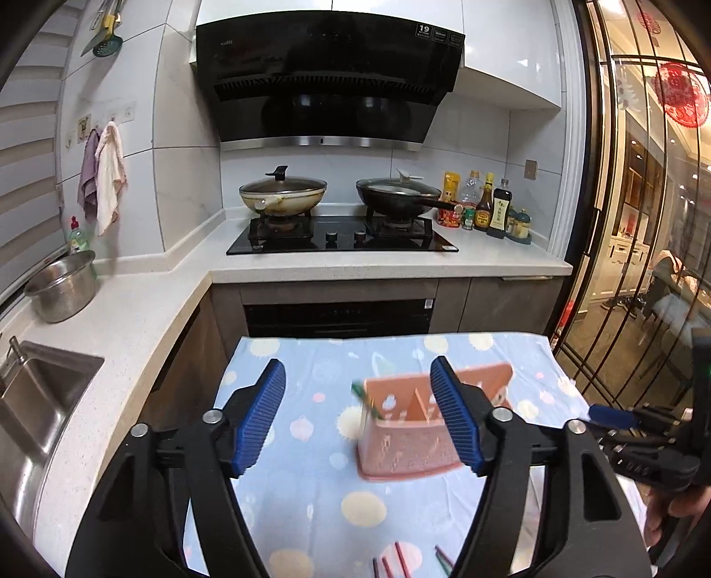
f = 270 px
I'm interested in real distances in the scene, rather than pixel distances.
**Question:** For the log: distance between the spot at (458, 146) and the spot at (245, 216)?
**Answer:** 1087 millimetres.

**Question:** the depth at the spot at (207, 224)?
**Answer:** 936 millimetres.

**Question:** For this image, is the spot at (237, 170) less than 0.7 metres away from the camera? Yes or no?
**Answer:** No.

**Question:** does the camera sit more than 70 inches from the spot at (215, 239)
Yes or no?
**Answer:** No.

